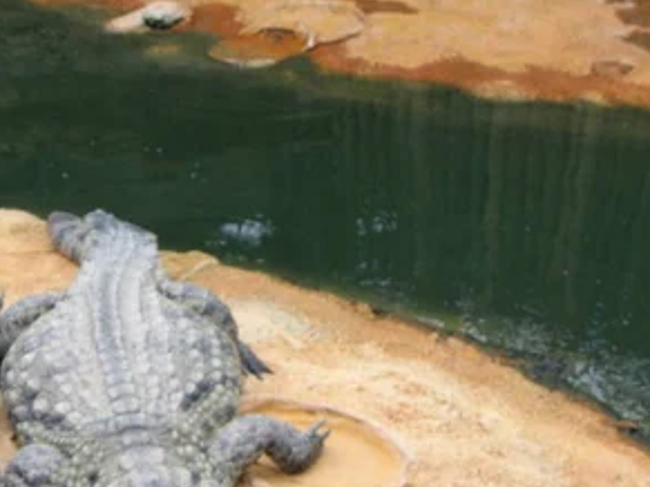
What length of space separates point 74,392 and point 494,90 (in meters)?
3.67

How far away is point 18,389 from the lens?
16.2 feet

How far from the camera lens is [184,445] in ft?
15.3

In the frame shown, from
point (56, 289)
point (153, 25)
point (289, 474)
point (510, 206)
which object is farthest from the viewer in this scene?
point (153, 25)

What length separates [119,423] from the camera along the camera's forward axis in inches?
183

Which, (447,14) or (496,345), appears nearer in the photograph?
(496,345)

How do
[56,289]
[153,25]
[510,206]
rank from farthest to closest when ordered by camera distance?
[153,25]
[510,206]
[56,289]

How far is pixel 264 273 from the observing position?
6345mm

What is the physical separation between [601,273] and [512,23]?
7.84 ft

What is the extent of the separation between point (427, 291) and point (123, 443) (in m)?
2.05

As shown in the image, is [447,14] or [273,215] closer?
[273,215]

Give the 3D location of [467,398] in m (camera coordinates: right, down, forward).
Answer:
(0.48, 0.52, 5.36)

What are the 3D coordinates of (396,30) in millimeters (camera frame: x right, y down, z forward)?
(383, -1143, 8412)

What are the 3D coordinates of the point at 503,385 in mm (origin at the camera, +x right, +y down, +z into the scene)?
(626, 497, 5585)

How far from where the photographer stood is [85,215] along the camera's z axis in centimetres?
644

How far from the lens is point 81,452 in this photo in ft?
15.1

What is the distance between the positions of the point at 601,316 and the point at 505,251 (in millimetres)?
634

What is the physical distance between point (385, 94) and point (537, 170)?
3.19 feet

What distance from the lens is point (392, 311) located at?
6137 millimetres

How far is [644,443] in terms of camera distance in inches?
212

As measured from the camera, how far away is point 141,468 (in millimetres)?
4446

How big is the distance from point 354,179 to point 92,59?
1.79m

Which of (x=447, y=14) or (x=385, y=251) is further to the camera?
(x=447, y=14)
